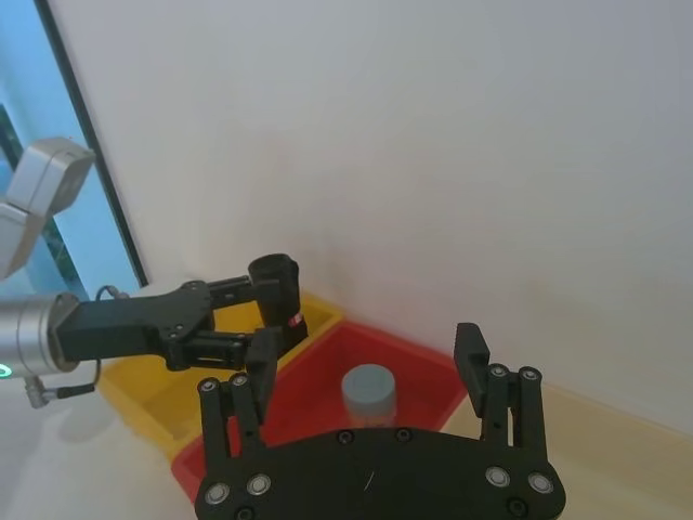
Operator: What width must the gripper clear to close on the grey-blue lid near x=369, y=389? Give it in centimeters. Answer in JSON.
Robot: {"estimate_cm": 4.9}
Operator: Looking at this photo, what's the depth of the grey-blue lid near x=369, y=389? Give it in centimeters. Answer in JSON.
Robot: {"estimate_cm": 38.9}
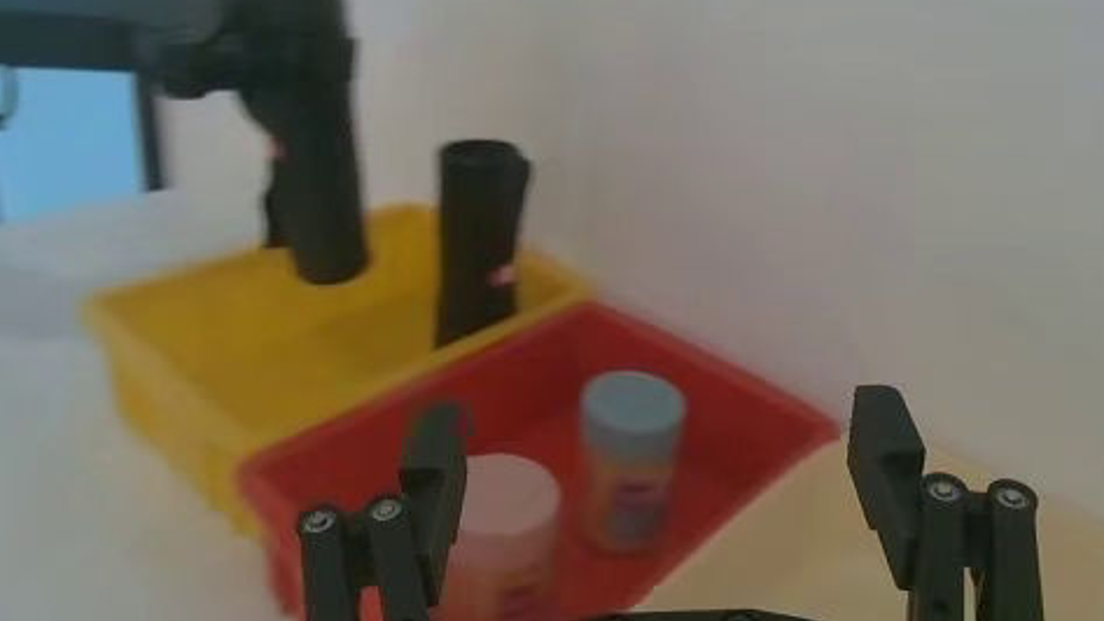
Operator: Looking at this photo, what's the depth of the grey-blue lid near x=629, y=407? Give it in centimeters. Answer in JSON.
Robot: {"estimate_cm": 44.1}
